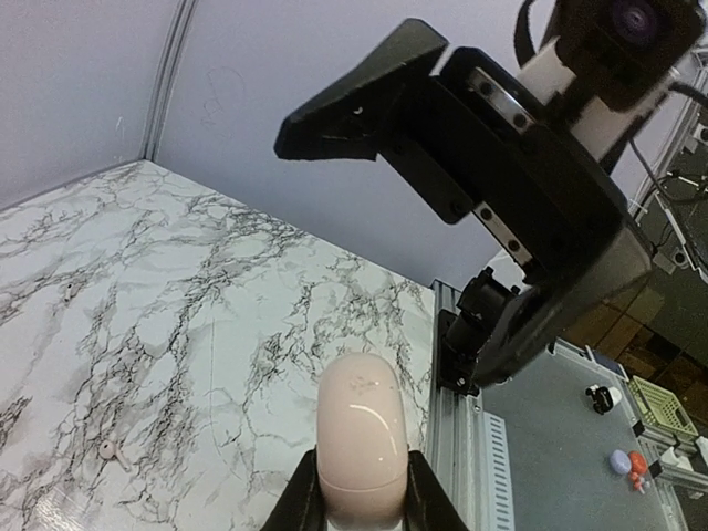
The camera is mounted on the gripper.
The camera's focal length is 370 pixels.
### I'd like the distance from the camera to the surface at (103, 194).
550 mm

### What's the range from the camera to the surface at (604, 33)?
84 mm

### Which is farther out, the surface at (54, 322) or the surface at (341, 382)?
The surface at (54, 322)

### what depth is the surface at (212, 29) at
631 mm

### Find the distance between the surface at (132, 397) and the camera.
299 mm

